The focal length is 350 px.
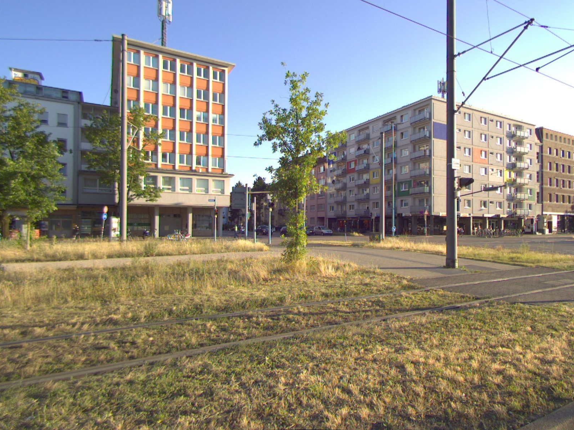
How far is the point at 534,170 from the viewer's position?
67.7 meters

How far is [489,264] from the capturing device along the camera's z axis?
1160 cm

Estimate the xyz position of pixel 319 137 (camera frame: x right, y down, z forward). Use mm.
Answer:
(931, -2110, 9979)

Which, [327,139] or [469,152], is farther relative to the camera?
[469,152]

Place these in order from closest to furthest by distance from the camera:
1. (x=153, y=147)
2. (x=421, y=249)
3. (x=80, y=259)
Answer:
1. (x=80, y=259)
2. (x=421, y=249)
3. (x=153, y=147)

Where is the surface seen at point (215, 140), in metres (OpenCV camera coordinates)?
(-9.51, -9.59, 48.19)

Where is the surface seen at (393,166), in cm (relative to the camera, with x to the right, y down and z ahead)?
(1891, -825, 6147)

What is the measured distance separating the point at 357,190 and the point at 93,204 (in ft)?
149

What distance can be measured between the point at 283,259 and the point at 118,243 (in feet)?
32.1

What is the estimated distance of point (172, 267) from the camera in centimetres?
1144

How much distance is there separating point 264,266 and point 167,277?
3065 mm

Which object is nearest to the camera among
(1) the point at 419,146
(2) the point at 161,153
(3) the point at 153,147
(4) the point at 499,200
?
(3) the point at 153,147

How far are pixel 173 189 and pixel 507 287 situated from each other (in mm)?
42203

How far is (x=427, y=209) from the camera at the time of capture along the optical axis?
53766 millimetres

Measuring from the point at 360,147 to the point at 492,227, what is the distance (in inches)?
1073

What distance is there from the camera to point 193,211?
5330 cm

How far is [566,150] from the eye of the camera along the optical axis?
2867 inches

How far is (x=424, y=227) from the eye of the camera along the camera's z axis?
6096 centimetres

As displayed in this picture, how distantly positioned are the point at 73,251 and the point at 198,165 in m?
32.1

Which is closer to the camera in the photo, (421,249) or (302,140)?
(302,140)

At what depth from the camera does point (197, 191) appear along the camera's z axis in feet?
152

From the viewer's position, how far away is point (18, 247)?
15623 millimetres

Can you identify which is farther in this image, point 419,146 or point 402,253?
point 419,146
